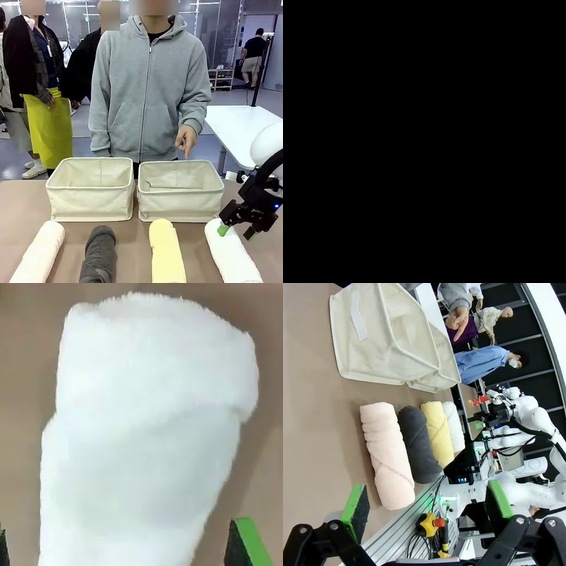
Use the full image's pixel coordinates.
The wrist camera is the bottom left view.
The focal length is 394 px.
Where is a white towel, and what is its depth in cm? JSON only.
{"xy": [139, 479], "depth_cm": 13.4}
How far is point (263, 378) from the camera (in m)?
0.183
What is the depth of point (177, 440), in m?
0.128
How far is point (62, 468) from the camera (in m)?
0.142
